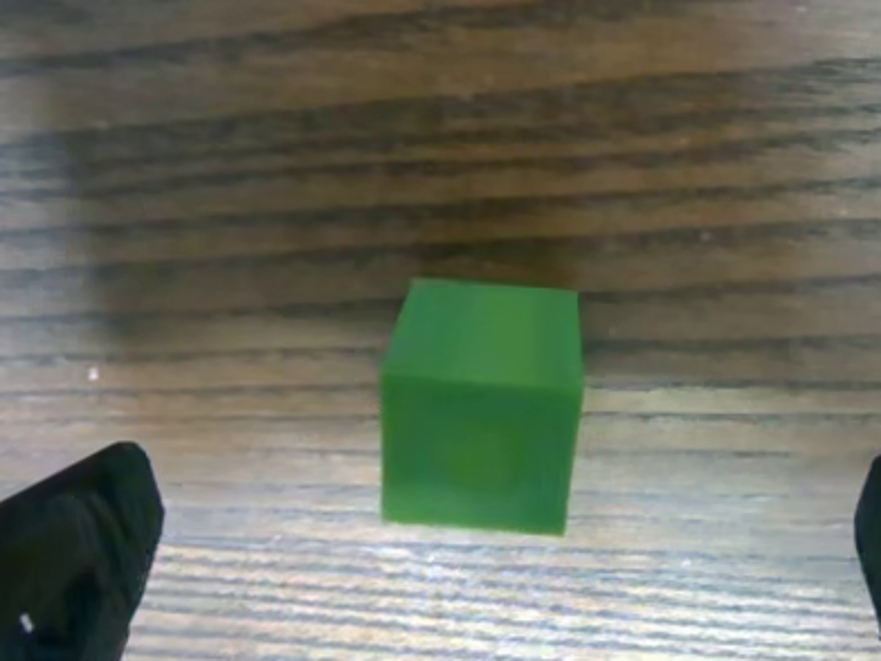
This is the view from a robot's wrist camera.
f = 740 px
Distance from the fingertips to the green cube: 0.012 meters.
